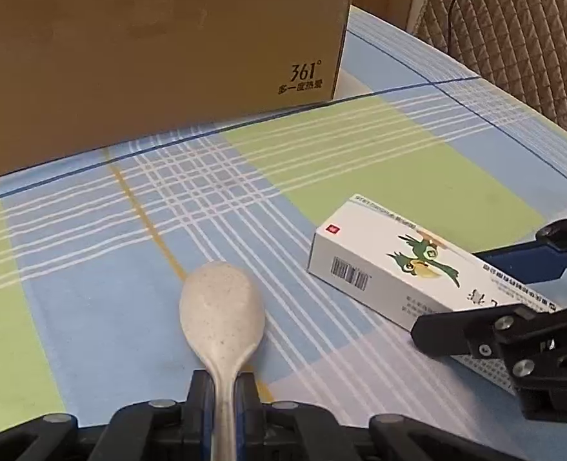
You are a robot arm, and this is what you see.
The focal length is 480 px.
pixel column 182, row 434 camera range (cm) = 9.4
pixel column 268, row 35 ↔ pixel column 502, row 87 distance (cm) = 70.8
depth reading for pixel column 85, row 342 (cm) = 18.1
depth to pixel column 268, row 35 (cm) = 28.8
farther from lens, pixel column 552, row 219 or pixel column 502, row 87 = pixel column 502, row 87
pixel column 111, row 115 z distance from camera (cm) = 26.9
